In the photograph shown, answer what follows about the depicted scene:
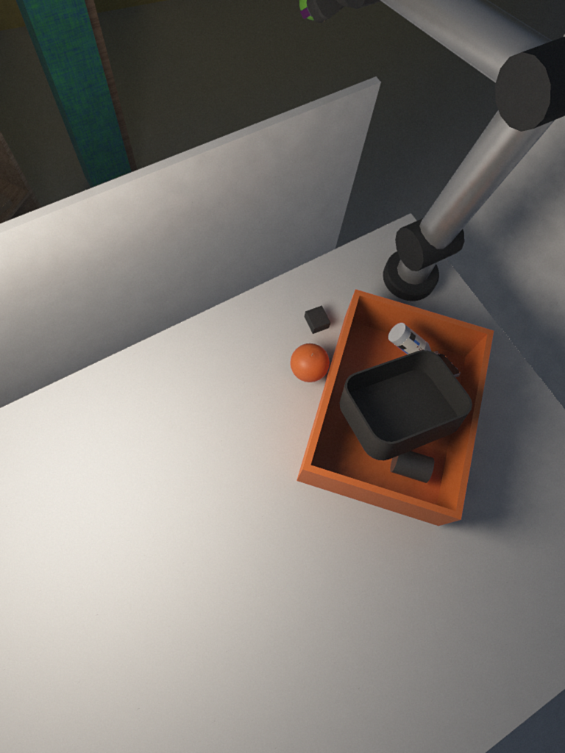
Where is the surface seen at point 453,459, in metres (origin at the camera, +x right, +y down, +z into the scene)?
(0.344, 0.166, 1.076)

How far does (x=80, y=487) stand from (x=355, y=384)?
1.904 feet

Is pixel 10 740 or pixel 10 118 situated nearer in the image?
pixel 10 740

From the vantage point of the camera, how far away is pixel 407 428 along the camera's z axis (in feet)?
3.387

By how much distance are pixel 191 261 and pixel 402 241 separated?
0.595 m

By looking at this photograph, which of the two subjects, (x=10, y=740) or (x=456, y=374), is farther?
(x=456, y=374)

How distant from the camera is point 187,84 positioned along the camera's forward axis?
2672 millimetres

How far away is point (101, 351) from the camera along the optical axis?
5.300 ft

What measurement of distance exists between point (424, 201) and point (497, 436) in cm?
166.5

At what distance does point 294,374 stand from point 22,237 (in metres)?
0.614

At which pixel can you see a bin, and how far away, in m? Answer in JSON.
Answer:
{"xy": [404, 404], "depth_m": 1.063}

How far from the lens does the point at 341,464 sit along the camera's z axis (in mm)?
1108

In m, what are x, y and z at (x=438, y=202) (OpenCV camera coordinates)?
(0.294, -0.328, 1.010)

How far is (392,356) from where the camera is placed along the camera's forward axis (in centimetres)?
120.5

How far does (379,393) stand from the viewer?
1.074 metres

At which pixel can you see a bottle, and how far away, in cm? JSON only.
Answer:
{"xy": [407, 339], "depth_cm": 108.2}

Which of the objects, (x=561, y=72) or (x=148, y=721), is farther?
(x=148, y=721)

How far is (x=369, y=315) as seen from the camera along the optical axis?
3.871 feet

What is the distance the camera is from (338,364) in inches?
41.77
